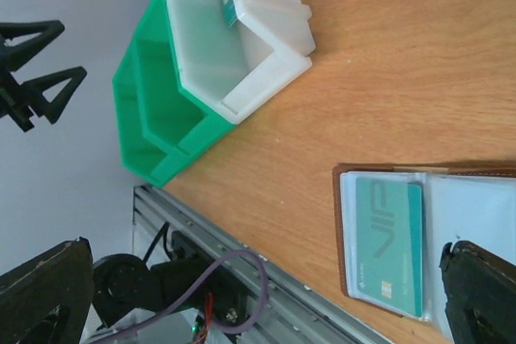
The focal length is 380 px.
**How far does the hand have to reach forward to get level with the teal credit card at pixel (389,208), in cm? Answer in JSON.**
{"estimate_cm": 13.7}

**The teal credit card at pixel (389,208), left or right of the fingertips, and how much, in cm? Answer in JSON. Count right as positive.**
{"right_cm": 8.4}

